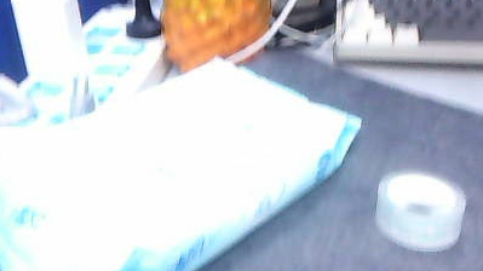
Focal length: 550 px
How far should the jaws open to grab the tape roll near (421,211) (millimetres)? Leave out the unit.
45
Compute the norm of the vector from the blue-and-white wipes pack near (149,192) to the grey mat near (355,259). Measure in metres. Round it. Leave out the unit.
0.11
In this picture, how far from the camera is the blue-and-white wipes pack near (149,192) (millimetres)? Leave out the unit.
269
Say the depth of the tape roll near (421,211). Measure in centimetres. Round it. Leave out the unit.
30
